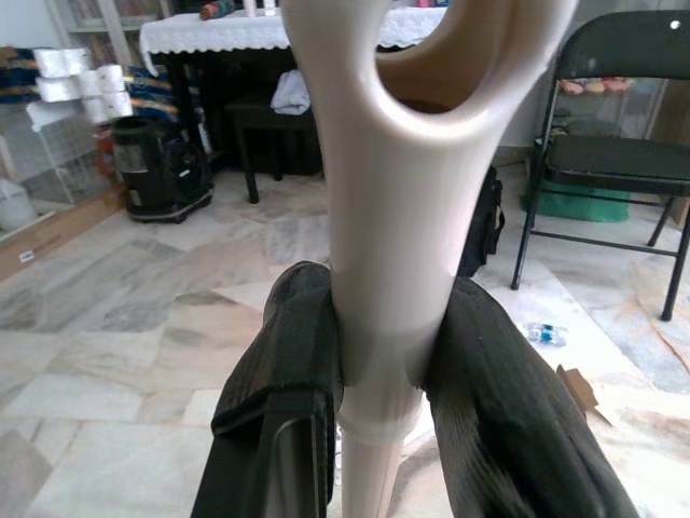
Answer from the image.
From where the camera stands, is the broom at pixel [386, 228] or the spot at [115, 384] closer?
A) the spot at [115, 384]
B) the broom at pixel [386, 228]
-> B) the broom at pixel [386, 228]
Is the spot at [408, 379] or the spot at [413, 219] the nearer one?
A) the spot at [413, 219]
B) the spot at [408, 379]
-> A) the spot at [413, 219]
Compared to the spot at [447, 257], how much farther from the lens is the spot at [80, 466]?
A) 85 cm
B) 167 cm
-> A) 85 cm
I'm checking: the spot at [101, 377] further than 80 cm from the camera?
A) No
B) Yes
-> B) Yes
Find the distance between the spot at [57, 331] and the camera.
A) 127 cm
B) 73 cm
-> A) 127 cm
